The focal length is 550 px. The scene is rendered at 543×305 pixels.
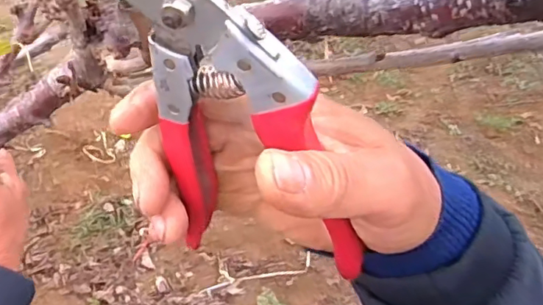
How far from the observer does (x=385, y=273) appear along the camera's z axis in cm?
29.6

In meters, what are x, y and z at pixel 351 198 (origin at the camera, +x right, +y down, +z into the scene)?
(0.028, 0.016, 0.207)

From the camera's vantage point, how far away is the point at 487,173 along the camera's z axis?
2.522 meters

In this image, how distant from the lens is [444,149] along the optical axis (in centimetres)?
259.7

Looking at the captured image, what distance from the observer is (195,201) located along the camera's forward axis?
0.839 ft

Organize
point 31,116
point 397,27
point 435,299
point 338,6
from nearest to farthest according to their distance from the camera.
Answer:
point 397,27 → point 338,6 → point 435,299 → point 31,116

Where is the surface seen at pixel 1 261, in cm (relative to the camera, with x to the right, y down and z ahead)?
(-21.4, 8.6, 41.6)

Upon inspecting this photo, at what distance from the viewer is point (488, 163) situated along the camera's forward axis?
258.3 cm

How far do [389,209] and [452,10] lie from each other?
0.248ft

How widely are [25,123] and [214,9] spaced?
24.1 centimetres

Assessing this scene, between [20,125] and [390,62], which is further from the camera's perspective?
[20,125]

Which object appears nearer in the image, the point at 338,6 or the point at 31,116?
the point at 338,6

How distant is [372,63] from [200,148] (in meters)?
0.090

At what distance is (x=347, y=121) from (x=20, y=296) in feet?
1.061

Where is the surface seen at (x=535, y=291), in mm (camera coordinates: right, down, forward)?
(139, 73, 325)

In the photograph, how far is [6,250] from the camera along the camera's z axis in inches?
16.51

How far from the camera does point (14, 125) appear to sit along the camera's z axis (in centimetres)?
37.2

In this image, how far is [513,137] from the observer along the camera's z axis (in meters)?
2.725

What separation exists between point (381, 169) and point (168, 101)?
0.086 m

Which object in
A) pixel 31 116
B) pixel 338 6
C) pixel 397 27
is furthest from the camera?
pixel 31 116

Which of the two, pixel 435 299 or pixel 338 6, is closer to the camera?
pixel 338 6

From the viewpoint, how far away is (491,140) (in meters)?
2.712

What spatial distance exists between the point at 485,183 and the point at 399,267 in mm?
2310
